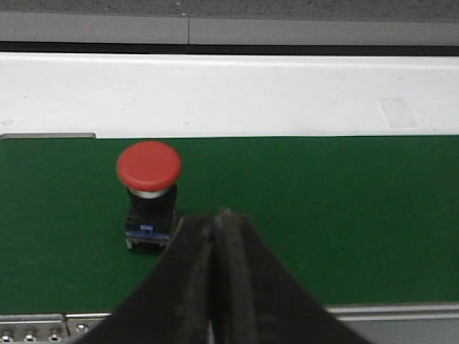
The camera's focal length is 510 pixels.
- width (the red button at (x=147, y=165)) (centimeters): 4
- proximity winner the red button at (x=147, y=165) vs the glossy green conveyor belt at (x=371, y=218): red button
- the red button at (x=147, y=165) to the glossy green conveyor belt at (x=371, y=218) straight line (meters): 0.17
